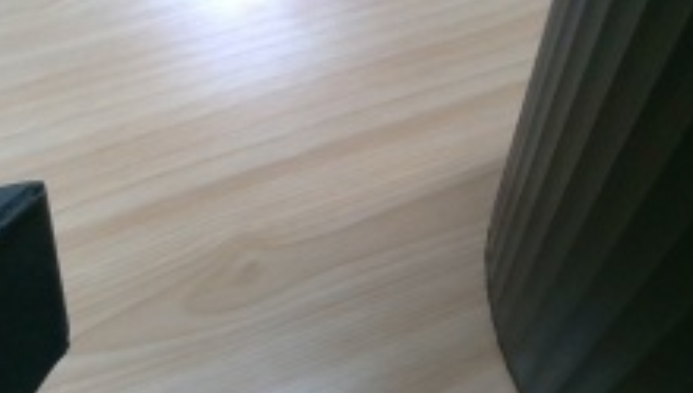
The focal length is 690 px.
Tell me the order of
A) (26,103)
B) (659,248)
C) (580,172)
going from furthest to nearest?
1. (26,103)
2. (580,172)
3. (659,248)

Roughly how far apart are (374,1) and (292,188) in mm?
108

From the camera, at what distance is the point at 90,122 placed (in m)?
0.261

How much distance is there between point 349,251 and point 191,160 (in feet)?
0.227

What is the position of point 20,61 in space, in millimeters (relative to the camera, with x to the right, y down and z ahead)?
(-130, -54, 278)

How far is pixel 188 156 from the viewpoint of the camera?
10.00 inches

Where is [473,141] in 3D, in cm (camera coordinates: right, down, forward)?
(4.9, -2.1, 26.4)

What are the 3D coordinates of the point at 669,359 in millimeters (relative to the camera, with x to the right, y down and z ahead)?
(64, 33, 134)

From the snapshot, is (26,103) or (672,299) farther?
(26,103)

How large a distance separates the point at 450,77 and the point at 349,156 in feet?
0.197

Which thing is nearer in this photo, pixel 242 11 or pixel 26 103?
pixel 26 103

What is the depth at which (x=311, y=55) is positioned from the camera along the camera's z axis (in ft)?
0.943

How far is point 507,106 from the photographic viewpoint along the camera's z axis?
27.6cm

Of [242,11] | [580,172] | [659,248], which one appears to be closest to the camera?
[659,248]

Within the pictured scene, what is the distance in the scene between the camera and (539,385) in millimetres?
192

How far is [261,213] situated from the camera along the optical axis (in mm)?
241

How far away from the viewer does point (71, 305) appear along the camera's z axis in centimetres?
21.7

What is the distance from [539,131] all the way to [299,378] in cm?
10.1

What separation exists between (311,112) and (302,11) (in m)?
0.059

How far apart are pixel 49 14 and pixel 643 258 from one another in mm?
262

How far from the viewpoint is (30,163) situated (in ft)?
0.817

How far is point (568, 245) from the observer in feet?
0.527

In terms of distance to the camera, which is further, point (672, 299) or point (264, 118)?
point (264, 118)
